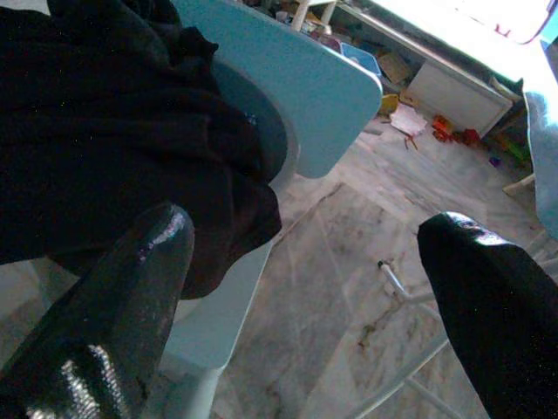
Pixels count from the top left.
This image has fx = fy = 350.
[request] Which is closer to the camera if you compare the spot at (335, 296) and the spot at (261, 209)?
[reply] The spot at (261, 209).
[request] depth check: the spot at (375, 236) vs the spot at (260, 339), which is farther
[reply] The spot at (375, 236).
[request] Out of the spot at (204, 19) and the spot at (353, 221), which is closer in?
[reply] The spot at (204, 19).
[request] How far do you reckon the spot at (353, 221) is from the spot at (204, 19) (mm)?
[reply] 890 millimeters.
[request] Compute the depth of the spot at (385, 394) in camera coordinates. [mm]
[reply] 755 millimeters.
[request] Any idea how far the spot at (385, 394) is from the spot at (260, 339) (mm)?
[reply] 305 millimeters.
